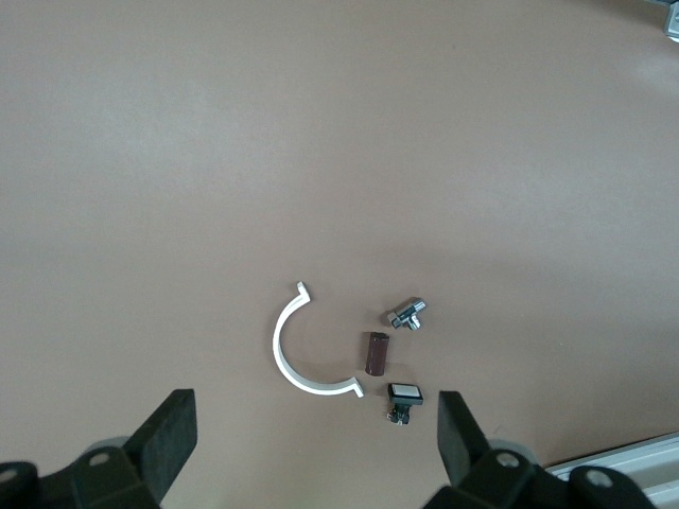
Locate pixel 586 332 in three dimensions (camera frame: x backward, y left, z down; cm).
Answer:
(-66.5, -39.6, 12.0)

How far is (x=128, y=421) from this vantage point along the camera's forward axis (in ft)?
2.08

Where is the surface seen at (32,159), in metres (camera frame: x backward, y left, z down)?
(-0.565, 0.431, -0.138)

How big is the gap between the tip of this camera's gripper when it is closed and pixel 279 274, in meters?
0.46

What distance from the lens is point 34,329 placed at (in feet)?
1.98

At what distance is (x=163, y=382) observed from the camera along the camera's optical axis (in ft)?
2.06

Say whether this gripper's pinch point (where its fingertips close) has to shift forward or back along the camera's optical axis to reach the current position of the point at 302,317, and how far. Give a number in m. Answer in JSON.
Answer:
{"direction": "forward", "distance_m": 0.464}

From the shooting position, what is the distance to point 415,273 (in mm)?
629

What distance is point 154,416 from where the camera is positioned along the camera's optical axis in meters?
0.13

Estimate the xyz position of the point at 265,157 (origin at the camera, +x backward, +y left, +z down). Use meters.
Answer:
(-0.587, 0.110, -0.145)

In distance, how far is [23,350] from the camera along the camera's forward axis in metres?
0.61

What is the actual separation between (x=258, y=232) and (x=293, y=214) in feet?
0.19

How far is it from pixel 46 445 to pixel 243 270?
0.42 m

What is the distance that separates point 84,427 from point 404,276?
54.9 cm

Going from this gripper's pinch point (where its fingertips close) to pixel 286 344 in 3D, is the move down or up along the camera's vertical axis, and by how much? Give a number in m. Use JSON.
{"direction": "down", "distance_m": 0.069}

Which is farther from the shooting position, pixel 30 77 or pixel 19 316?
pixel 19 316

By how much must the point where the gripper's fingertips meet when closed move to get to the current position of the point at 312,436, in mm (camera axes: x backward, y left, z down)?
(-497, 39, 224)

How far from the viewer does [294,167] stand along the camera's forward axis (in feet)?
1.94

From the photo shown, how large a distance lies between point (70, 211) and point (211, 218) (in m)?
0.20

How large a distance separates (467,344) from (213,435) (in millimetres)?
428

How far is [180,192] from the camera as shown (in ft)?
1.92

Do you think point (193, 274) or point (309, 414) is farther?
point (309, 414)

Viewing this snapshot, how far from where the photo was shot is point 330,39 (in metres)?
0.57

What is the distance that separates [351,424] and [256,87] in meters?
0.53

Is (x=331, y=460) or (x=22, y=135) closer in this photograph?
(x=22, y=135)
